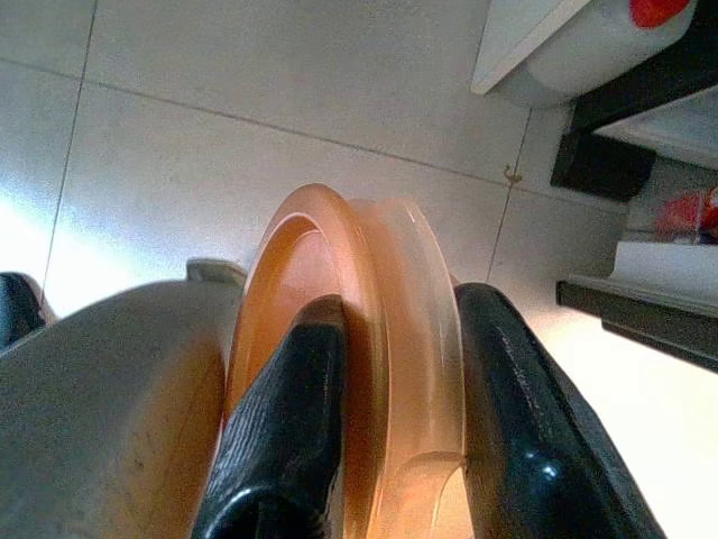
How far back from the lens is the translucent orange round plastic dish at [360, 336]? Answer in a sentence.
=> In camera coordinates, the translucent orange round plastic dish at [360, 336] has a depth of 3.3 in.
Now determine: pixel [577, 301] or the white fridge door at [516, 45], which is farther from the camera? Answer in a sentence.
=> Looking at pixel [577, 301] and the white fridge door at [516, 45], the one further back is pixel [577, 301].
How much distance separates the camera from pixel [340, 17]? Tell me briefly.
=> Pixel [340, 17] lies at roughly 23.7 in from the camera.
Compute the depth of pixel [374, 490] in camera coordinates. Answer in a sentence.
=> From the viewpoint of this photo, pixel [374, 490] is 3.0 in away.
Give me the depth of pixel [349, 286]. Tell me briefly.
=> The camera is separated from pixel [349, 286] by 3.6 in.
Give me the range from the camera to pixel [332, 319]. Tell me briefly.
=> Pixel [332, 319] appears at a camera distance of 3.2 in.
